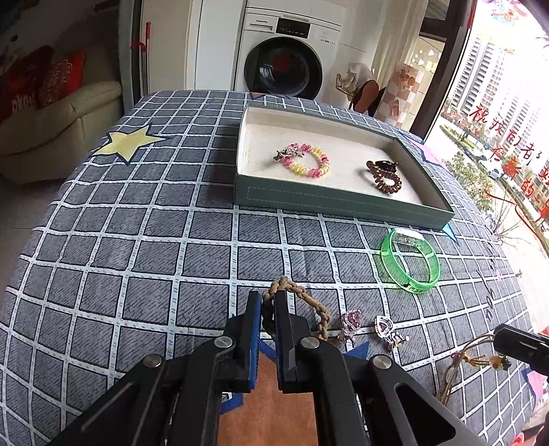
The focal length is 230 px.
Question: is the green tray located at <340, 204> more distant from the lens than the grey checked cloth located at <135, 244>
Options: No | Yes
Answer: Yes

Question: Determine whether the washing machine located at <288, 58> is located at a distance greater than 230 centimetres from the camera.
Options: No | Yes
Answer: No

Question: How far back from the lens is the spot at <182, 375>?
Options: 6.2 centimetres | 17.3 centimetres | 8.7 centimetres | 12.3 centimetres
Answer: 6.2 centimetres

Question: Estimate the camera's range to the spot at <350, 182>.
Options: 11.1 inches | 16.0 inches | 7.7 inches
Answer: 11.1 inches

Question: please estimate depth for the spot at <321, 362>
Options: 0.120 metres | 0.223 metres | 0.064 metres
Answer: 0.064 metres

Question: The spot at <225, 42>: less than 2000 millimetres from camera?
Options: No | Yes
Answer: Yes

